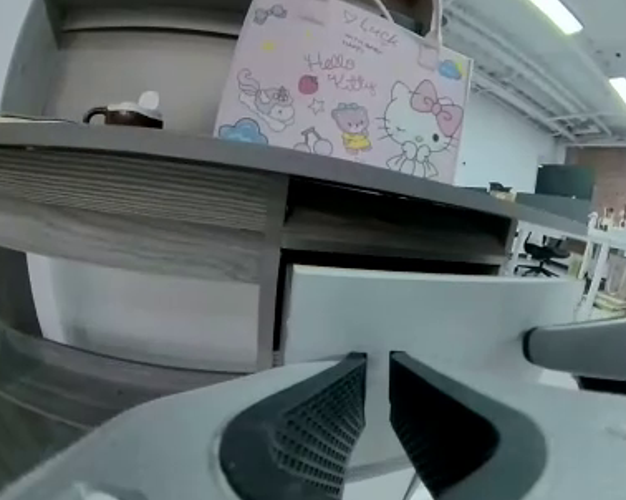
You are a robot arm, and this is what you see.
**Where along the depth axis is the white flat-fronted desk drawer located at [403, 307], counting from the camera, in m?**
0.111 m

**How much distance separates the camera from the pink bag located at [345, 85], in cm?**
28.8 cm

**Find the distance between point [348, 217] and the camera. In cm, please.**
17.8 cm

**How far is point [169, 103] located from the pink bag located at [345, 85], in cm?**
40.5 cm

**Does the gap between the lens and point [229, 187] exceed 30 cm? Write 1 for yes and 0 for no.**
0

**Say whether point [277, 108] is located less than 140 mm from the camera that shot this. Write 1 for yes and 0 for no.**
0

